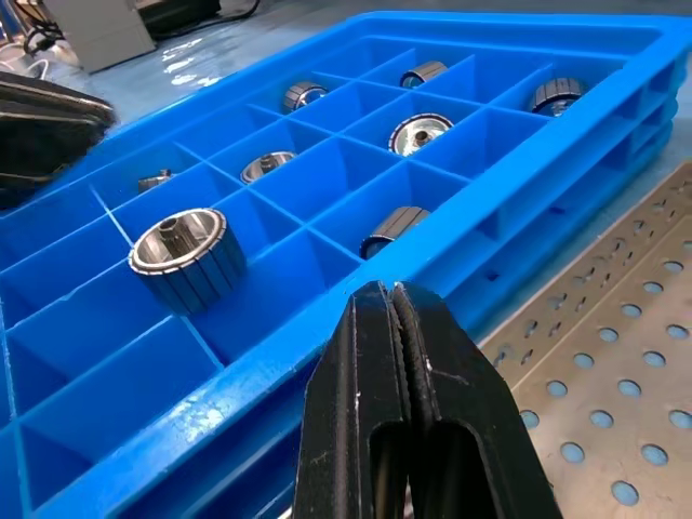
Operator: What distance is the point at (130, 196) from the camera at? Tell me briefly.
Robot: The point at (130, 196) sits about 255 mm away.
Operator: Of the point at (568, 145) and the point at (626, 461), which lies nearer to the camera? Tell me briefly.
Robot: The closer one is the point at (626, 461).
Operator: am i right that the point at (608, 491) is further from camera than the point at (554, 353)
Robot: No.
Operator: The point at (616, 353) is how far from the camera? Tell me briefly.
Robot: Somewhere near 138 mm.
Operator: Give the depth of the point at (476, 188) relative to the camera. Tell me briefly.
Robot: 132 mm or so.
